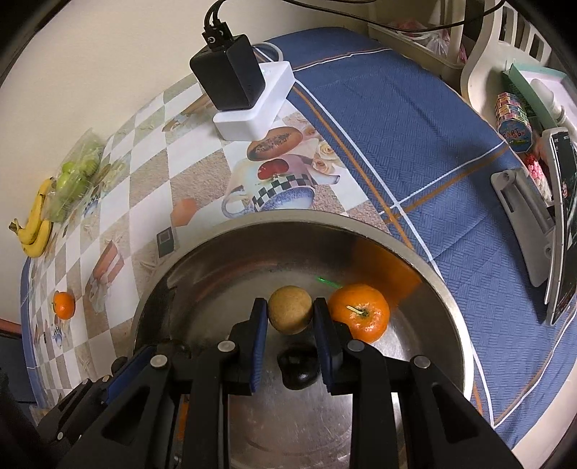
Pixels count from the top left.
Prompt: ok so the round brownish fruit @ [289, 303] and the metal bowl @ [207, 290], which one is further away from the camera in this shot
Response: metal bowl

